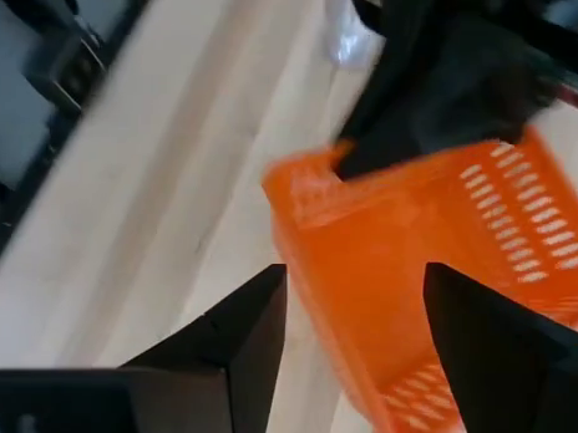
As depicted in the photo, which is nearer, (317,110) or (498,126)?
(498,126)

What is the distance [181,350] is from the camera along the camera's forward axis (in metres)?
0.065

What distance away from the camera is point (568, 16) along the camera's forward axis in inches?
5.40

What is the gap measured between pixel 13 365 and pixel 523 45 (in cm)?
36.1

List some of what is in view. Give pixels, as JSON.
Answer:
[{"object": "basket", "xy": [455, 256]}]

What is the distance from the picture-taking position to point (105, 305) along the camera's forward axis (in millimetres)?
316

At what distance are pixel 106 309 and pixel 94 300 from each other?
12 millimetres

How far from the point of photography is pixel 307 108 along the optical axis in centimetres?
36.8

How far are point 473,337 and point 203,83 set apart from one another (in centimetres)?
34.7

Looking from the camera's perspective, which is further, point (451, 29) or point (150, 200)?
point (150, 200)

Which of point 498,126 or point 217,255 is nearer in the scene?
point 498,126

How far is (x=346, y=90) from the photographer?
37.5 cm

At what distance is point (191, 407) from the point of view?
0.160 feet

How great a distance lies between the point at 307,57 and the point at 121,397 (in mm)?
386

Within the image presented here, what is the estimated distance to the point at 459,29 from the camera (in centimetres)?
14.6

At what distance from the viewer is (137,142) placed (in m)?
0.354

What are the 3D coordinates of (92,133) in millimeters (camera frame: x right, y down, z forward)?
(-162, -69, 355)

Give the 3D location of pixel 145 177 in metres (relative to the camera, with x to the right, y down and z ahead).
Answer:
(-0.116, -0.032, 0.345)
